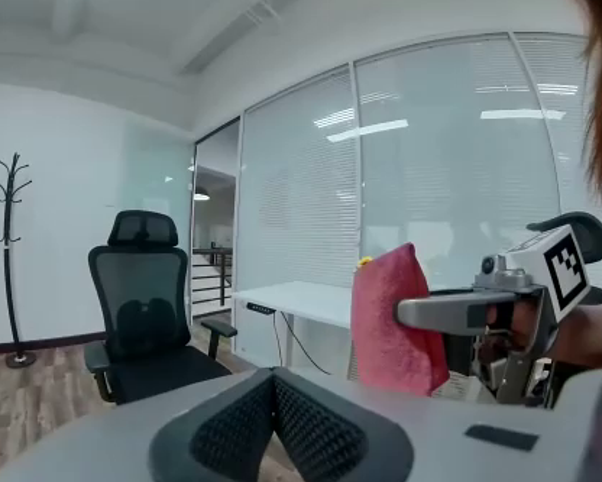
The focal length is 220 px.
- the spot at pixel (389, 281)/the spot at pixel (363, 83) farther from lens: spot at pixel (363, 83)
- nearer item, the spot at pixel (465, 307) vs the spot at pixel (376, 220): spot at pixel (465, 307)
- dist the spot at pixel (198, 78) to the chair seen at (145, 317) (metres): 3.24
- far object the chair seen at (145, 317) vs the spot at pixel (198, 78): spot at pixel (198, 78)
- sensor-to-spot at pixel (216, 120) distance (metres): 2.22
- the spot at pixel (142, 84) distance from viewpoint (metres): 1.93
